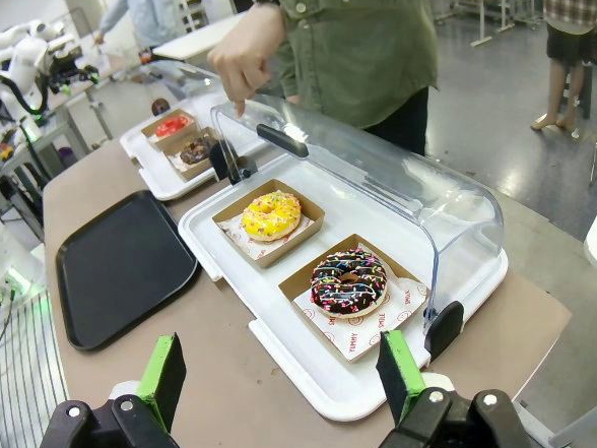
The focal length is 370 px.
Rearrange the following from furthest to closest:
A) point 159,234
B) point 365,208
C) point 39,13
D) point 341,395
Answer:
point 39,13 → point 159,234 → point 365,208 → point 341,395

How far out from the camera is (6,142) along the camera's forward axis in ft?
5.718

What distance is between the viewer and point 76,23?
3.408 metres

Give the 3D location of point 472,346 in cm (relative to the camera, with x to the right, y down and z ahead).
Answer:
(20.0, 14.2, 37.4)

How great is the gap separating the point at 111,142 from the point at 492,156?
6.347 ft

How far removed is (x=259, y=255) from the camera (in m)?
0.548

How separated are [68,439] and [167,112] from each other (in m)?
1.079

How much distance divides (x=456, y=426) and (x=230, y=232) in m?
0.537

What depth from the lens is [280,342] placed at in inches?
16.32

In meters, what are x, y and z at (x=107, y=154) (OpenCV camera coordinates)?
(-0.572, -0.206, 0.982)

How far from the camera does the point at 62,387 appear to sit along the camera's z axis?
0.587 meters

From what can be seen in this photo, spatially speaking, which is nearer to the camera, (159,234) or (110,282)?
(110,282)

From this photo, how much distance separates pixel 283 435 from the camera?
355 millimetres

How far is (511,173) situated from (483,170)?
0.161 metres

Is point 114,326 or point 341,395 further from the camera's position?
point 114,326

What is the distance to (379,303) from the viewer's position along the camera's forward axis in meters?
0.422

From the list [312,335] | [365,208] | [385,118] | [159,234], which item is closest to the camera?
[312,335]

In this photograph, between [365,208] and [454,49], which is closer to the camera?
[365,208]

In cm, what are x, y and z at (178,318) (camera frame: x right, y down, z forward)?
(-17.5, 13.7, 50.2)

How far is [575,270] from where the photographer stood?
4.118 ft

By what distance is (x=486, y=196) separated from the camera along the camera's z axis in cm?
33.0

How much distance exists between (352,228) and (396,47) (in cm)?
35.4

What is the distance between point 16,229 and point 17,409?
202.8 centimetres
